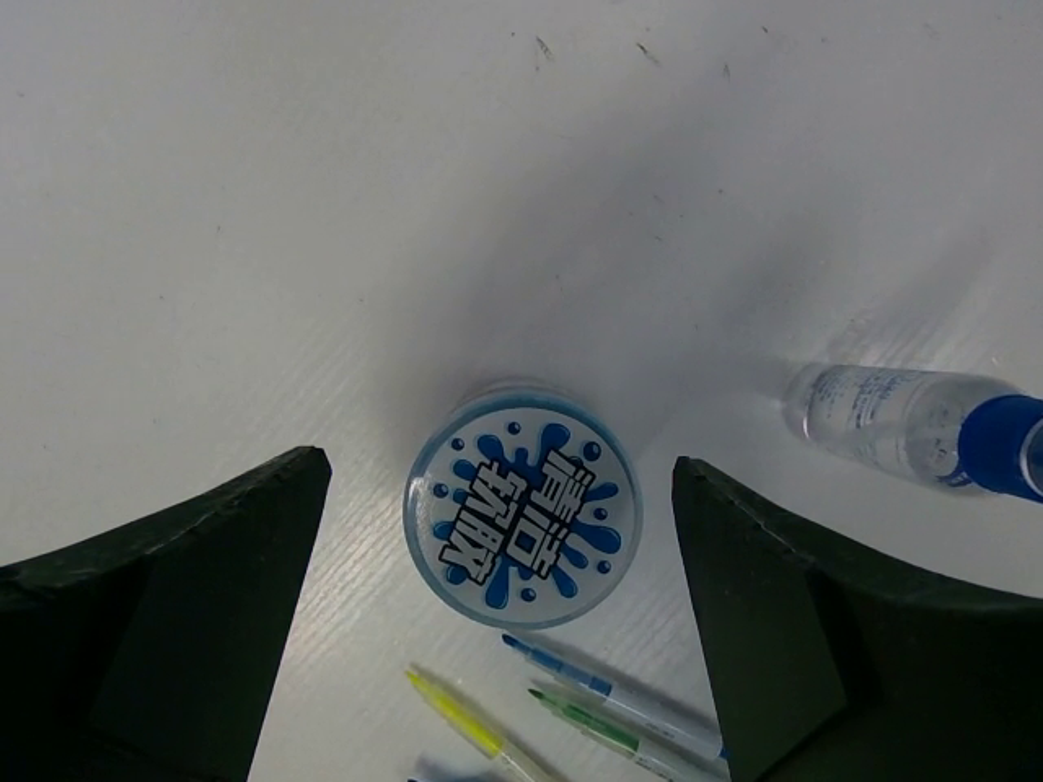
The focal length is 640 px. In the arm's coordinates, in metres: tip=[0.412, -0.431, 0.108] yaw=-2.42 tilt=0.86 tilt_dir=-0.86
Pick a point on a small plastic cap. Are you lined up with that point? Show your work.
Small plastic cap: pixel (994, 432)
Where the gripper would land if lowered vertically: (497, 459)
Error right in the image ≈ 0.108 m
Error up in the image ≈ 0.010 m
Image right, in the arm's axes = (cos(yaw), sin(yaw)) = (cos(-2.42), sin(-2.42)) = (-0.751, -0.661)
Image up, in the arm's axes = (-sin(yaw), cos(yaw)) = (0.661, -0.751)
Move = error right * image right + error up * image up = 0.108 * (-0.751, -0.661) + 0.010 * (0.661, -0.751) = (-0.074, -0.079) m
Target = tip + move = (0.412, -0.431) + (-0.074, -0.079) = (0.338, -0.510) m
Length of the move = sqrt((-0.074)^2 + (-0.079)^2) = 0.108 m
Lined up (within 0.02 m)? 0.108 >= 0.02, so no
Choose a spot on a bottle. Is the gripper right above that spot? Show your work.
Bottle: pixel (954, 432)
Where the gripper would land if lowered vertically: (497, 459)
Error right in the image ≈ 0.106 m
Error up in the image ≈ 0.010 m
Image right, in the arm's axes = (cos(yaw), sin(yaw)) = (cos(-2.42), sin(-2.42)) = (-0.751, -0.661)
Image up, in the arm's axes = (-sin(yaw), cos(yaw)) = (0.661, -0.751)
Move = error right * image right + error up * image up = 0.106 * (-0.751, -0.661) + 0.010 * (0.661, -0.751) = (-0.073, -0.078) m
Target = tip + move = (0.412, -0.431) + (-0.073, -0.078) = (0.339, -0.509) m
Length of the move = sqrt((-0.073)^2 + (-0.078)^2) = 0.107 m
Lined up (within 0.02 m)? 0.107 >= 0.02, so no
